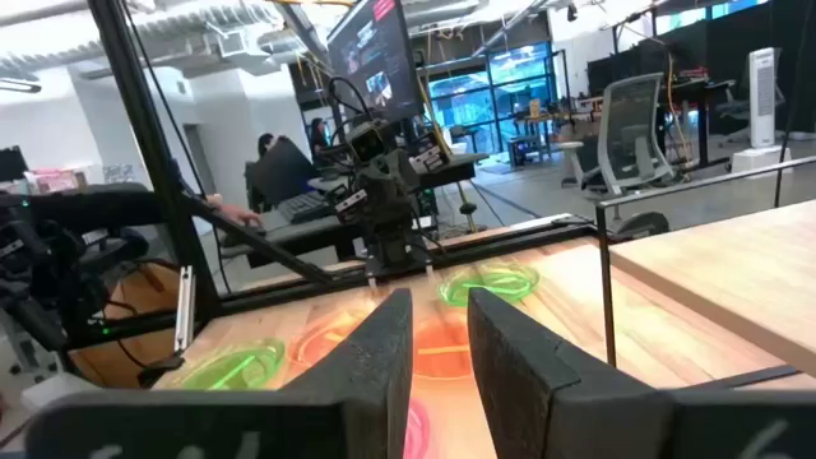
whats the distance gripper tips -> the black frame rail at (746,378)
~15.1 inches
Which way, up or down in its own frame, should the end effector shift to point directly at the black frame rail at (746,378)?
down
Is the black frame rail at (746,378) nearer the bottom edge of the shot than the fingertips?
yes
